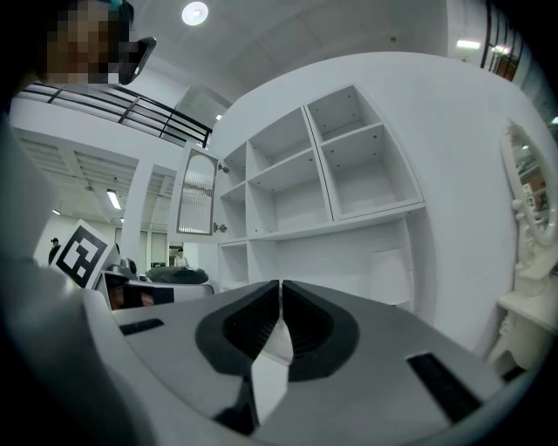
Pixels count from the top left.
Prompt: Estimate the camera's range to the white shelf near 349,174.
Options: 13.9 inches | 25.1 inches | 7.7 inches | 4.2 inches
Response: 25.1 inches

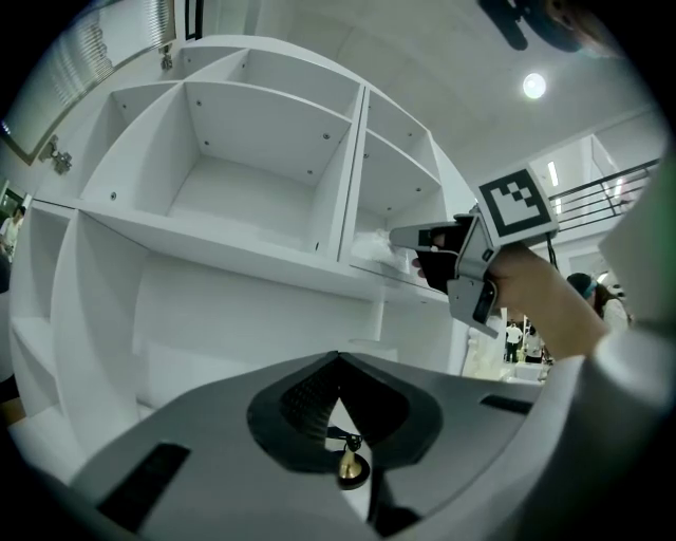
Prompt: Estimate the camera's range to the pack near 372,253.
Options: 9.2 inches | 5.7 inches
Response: 9.2 inches

